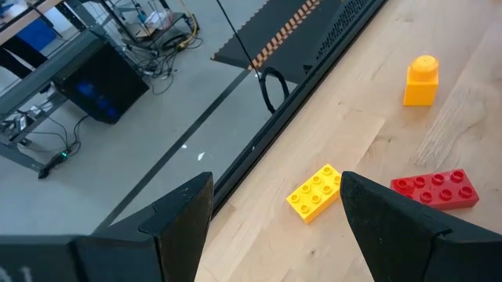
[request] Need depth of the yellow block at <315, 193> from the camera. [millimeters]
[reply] 277 mm.
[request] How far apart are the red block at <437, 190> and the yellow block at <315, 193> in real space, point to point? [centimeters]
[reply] 11.3 cm.
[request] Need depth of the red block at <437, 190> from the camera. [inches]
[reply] 9.3 in.
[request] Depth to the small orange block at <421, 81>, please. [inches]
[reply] 11.2 in.
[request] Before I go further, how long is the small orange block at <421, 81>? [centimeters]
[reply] 6.1 cm.
